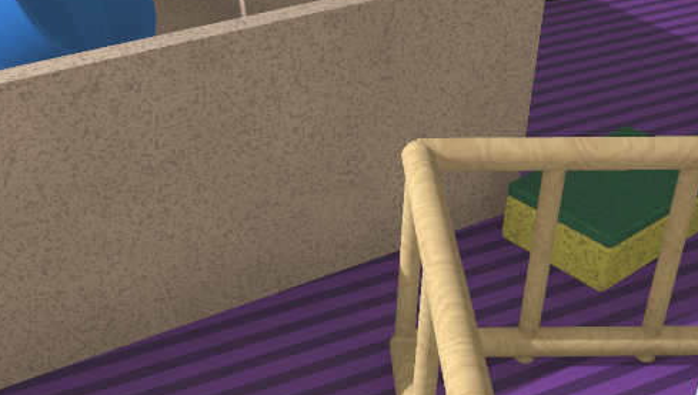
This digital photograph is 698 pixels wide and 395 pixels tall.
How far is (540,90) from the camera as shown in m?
0.597

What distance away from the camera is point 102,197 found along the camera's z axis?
36.0 centimetres

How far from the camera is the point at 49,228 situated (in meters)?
0.354

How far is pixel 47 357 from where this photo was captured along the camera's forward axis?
1.243 ft

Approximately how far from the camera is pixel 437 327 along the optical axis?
0.874 feet

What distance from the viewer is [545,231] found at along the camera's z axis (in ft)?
1.190

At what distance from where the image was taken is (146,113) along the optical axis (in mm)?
354

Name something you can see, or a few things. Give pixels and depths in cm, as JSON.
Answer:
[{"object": "sponge", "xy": [608, 217], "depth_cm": 43.1}]
